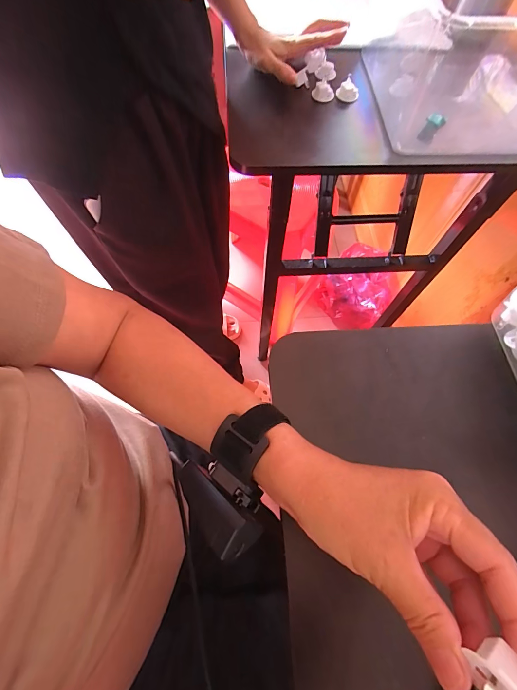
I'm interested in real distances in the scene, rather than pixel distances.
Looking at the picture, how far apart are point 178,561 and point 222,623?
0.09 metres

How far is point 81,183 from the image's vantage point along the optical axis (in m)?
0.37

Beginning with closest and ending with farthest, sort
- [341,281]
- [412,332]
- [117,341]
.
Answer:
[117,341] → [412,332] → [341,281]

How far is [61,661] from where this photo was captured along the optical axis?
21.2 cm

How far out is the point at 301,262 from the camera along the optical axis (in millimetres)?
653

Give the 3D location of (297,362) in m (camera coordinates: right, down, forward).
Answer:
(0.036, 0.016, 0.299)

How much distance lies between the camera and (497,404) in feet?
1.01

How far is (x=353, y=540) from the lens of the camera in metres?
0.17

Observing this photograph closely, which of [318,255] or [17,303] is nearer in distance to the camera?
[17,303]

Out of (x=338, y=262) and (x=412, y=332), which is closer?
(x=412, y=332)

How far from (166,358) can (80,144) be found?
27.4 centimetres

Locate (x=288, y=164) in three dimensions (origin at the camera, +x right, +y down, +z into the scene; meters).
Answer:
(0.039, -0.237, 0.420)

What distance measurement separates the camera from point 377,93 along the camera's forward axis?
505mm

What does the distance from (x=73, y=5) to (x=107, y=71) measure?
1.94 inches

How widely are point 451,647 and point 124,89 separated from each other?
18.99 inches

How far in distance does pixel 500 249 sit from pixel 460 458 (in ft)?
1.88

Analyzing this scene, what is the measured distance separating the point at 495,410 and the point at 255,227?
0.62 meters

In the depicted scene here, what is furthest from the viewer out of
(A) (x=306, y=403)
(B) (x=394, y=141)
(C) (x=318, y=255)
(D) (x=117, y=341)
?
(C) (x=318, y=255)

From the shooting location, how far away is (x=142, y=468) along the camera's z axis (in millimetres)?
326

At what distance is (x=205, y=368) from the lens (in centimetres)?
24.6

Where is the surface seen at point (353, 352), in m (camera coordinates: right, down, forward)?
(0.091, 0.007, 0.306)

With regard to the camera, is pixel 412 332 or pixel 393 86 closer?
pixel 412 332

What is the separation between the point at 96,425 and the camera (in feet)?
0.95
